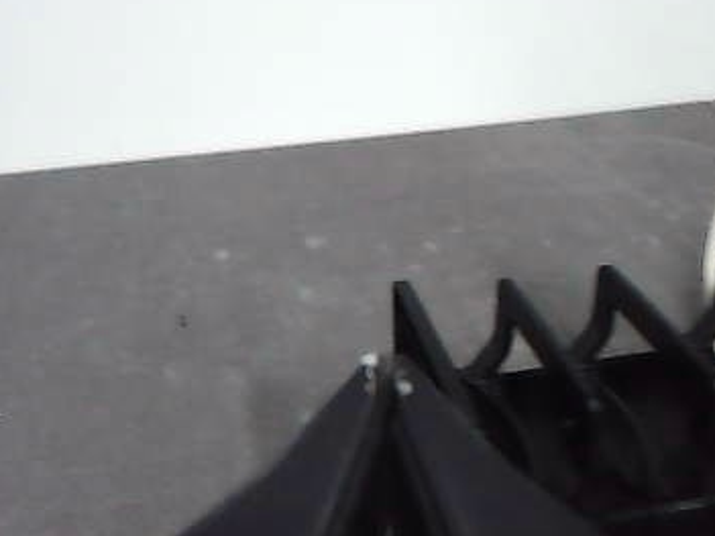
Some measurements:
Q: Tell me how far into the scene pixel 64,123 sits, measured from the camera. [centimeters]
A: Approximately 77.4 centimeters.
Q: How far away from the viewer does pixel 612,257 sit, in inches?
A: Looks like 24.1 inches.
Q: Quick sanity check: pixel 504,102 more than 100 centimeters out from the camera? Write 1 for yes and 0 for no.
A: 0
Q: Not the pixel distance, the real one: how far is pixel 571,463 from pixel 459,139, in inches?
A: About 18.9 inches apart.
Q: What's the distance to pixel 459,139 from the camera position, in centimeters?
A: 81.2 centimeters or so.
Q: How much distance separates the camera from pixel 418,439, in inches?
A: It's 4.1 inches away.
